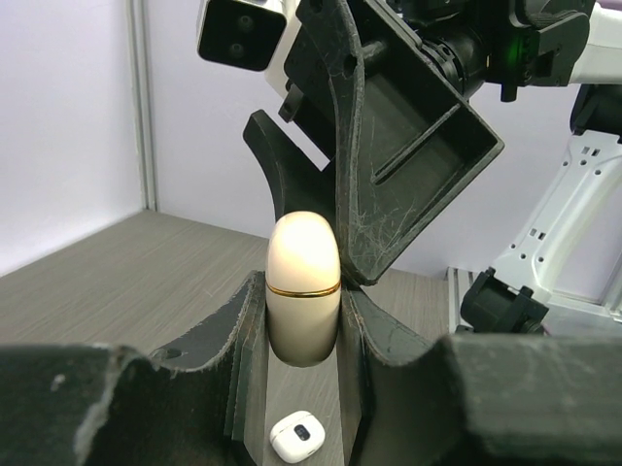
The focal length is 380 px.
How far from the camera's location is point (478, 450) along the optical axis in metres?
0.031

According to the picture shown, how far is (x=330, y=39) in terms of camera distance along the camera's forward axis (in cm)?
15.0

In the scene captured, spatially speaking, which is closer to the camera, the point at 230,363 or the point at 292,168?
the point at 230,363

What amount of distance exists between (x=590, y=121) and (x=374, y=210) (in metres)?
0.426

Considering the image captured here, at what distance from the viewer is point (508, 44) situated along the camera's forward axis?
0.774ft

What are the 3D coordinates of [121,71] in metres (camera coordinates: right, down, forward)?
(-0.399, -0.344, 0.793)

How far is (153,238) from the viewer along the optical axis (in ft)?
2.580

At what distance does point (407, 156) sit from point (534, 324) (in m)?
0.378

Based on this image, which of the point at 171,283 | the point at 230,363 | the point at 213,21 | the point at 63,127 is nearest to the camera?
the point at 230,363

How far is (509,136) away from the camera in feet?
2.204

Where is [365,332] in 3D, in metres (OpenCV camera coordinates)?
(0.012, 0.022, 0.086)

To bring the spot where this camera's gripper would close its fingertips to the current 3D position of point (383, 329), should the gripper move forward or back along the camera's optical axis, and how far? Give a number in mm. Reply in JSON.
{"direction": "back", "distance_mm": 61}

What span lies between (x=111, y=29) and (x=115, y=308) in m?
0.556

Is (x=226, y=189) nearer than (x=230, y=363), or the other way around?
(x=230, y=363)

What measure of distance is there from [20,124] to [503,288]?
767mm

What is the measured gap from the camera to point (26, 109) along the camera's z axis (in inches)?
24.59

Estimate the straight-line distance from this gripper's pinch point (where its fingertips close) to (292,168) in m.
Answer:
0.081

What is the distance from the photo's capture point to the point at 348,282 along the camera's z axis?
0.419 ft

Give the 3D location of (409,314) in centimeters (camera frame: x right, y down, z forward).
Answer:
(16.2, 13.1, 63.2)

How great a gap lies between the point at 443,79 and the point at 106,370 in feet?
0.491

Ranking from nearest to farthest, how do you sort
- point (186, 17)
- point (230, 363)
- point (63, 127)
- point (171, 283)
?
point (230, 363) < point (171, 283) < point (63, 127) < point (186, 17)

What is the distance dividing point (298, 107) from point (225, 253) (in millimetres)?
581

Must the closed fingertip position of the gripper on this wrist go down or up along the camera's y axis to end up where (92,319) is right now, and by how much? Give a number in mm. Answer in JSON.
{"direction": "down", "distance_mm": 102}

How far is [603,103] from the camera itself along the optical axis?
412 mm

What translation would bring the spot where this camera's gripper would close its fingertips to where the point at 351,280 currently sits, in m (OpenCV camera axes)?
(0.016, -0.003, -0.023)

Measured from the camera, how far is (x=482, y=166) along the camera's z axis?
0.143m

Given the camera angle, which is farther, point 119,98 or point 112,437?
point 119,98
